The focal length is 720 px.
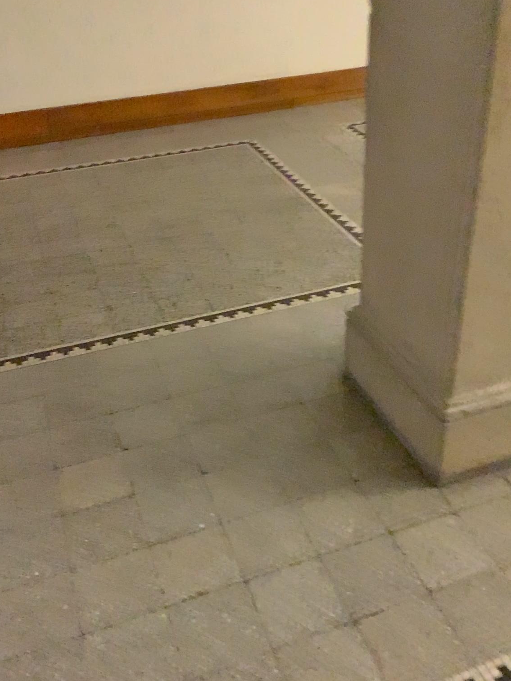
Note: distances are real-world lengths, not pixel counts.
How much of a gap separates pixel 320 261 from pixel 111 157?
1.99 metres

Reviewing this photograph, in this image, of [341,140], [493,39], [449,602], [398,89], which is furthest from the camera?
[341,140]

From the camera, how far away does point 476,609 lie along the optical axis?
166 centimetres

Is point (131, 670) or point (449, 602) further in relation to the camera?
point (449, 602)

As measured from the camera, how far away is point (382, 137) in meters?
1.94

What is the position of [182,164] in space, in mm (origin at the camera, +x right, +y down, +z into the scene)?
(-447, -1083, 4395)

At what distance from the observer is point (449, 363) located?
5.98 feet

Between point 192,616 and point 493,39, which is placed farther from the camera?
point 192,616

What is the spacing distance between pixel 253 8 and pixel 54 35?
4.50 feet

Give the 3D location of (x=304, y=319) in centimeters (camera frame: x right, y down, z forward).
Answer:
(19, -8, 281)

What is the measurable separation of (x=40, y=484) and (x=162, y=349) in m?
0.75

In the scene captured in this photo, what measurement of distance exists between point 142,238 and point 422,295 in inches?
75.4

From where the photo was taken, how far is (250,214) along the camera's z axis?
3.71 m

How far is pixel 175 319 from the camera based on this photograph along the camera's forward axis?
2848 mm

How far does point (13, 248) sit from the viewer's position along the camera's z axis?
3509 millimetres

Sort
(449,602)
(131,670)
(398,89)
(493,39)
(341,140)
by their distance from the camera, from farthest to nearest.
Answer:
(341,140)
(398,89)
(449,602)
(131,670)
(493,39)

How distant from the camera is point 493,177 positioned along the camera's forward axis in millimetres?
1534

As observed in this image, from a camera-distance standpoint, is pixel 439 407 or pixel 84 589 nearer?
pixel 84 589

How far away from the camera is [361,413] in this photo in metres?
2.30

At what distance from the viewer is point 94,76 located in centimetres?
484

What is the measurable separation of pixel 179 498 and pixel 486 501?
848 mm

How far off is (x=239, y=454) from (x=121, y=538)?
1.44 ft

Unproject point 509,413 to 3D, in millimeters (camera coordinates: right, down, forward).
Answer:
(690, 199, 1927)
